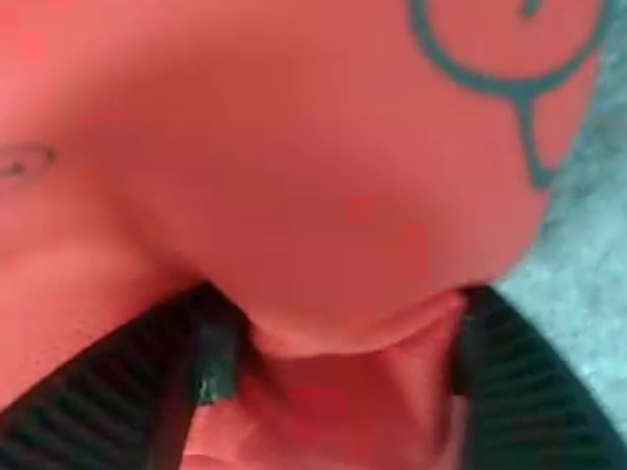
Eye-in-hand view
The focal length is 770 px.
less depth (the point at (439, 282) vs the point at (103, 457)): point at (103, 457)
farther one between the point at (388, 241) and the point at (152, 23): point at (388, 241)
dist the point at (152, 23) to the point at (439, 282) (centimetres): 5.7
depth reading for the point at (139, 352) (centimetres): 10.8
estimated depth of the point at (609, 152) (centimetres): 11.4
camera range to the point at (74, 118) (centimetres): 9.9
